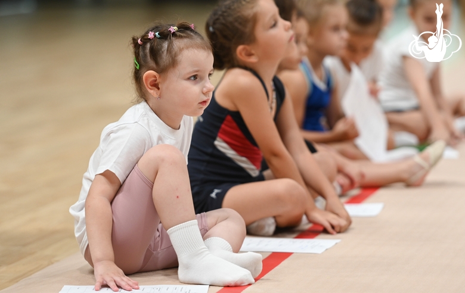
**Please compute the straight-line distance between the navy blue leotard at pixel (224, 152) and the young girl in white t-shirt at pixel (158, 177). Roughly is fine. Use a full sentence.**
The distance from the navy blue leotard at pixel (224, 152) to the young girl in white t-shirt at pixel (158, 177) is 0.5 m.

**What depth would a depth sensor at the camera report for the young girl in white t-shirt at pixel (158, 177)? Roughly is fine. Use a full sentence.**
The young girl in white t-shirt at pixel (158, 177) lies at roughly 1.7 m from the camera.

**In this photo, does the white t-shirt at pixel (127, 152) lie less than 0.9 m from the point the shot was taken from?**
No

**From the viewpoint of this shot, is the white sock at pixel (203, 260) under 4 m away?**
Yes

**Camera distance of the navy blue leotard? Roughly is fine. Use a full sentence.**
In camera coordinates, the navy blue leotard has a depth of 2.2 m.

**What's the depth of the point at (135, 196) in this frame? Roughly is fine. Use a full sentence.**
From where the picture was taken, the point at (135, 196) is about 1.7 m away.

